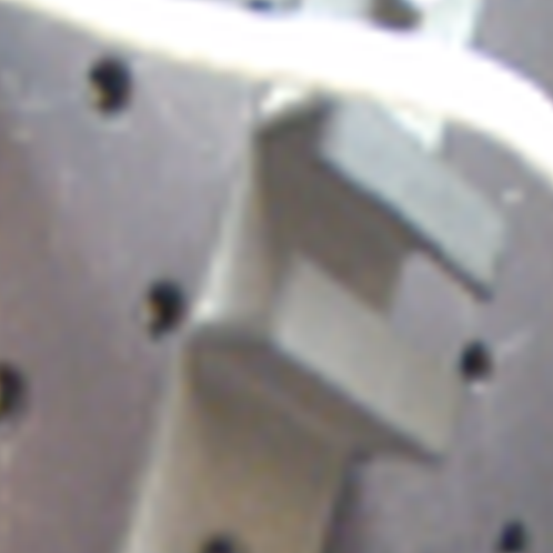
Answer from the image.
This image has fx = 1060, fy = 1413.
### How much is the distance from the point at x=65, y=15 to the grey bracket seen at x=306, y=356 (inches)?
1.7 inches

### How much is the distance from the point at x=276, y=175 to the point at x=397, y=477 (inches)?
1.6 inches

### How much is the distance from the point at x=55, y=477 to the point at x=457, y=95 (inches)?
2.5 inches

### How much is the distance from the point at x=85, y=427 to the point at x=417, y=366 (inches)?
1.8 inches

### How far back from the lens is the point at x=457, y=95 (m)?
0.119 metres

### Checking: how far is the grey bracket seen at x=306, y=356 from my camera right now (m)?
0.126 metres

